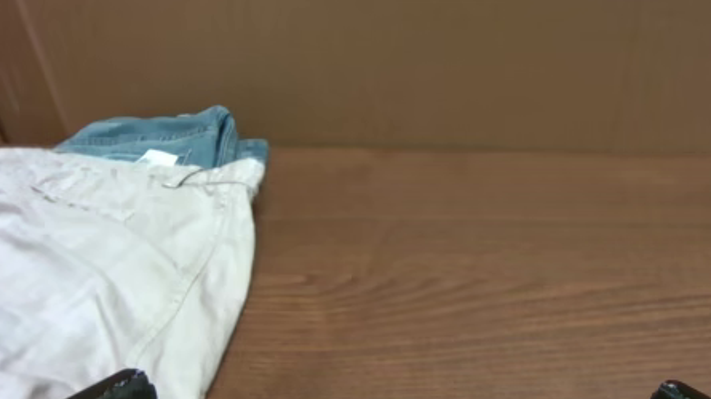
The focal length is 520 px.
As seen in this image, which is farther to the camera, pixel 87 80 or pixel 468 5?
pixel 87 80

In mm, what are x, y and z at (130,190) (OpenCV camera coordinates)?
(-191, -7, 461)

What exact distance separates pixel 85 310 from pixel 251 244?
12.6 centimetres

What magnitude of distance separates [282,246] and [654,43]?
445 mm

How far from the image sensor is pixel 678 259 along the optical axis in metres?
0.407

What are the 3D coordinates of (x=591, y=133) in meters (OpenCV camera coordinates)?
(0.279, -0.079, 0.591)

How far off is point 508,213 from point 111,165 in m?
0.381

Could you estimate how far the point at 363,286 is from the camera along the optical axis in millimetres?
400

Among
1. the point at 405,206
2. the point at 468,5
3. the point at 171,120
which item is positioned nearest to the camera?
the point at 405,206

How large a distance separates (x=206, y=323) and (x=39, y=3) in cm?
48.6

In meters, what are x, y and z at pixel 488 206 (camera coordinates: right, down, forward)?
(0.131, 0.007, 0.503)

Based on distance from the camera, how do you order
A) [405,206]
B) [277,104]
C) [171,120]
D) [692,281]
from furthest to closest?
[277,104]
[171,120]
[405,206]
[692,281]

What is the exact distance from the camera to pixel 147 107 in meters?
0.666

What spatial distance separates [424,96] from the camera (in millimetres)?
602

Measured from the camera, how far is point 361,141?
642 mm

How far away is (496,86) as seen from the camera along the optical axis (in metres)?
0.583

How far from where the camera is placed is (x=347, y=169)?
0.591m

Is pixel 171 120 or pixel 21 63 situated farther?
pixel 21 63

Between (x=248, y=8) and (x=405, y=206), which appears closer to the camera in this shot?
(x=405, y=206)

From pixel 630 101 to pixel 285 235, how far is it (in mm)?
413

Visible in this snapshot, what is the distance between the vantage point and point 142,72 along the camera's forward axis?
645 millimetres

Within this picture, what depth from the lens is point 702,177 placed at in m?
0.537

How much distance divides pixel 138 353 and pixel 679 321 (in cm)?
35.8
